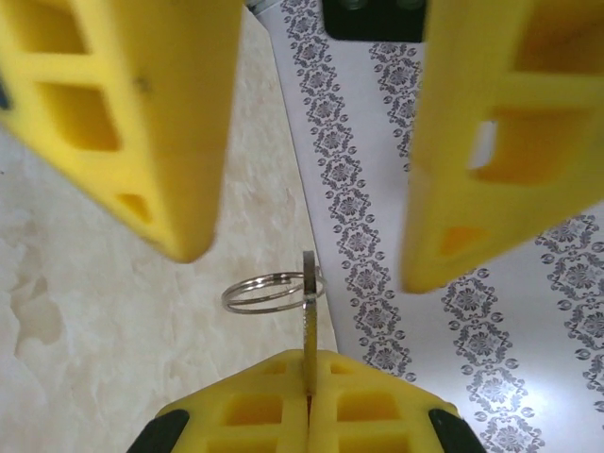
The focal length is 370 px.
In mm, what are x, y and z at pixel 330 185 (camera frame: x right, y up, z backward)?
(47, 75, -618)

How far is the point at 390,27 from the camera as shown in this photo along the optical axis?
5.32 inches

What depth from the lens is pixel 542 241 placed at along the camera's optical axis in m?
0.48

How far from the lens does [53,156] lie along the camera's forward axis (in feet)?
0.17

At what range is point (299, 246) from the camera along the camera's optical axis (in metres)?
0.56

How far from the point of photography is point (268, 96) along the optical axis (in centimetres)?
61.6

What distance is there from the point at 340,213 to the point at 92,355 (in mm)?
432

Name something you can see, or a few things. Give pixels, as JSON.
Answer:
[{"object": "key", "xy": [309, 326]}]

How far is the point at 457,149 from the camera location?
0.135 ft

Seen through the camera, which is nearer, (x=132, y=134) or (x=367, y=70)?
(x=132, y=134)

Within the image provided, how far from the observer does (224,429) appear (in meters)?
0.06

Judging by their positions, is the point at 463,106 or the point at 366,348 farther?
the point at 366,348

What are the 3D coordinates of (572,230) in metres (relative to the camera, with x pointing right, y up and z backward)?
(0.342, 0.000, -0.465)

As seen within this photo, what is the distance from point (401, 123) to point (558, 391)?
419 millimetres

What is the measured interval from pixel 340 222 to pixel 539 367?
0.33 m

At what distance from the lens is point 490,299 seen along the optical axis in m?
0.50

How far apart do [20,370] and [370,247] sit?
460 millimetres

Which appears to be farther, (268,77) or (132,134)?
(268,77)
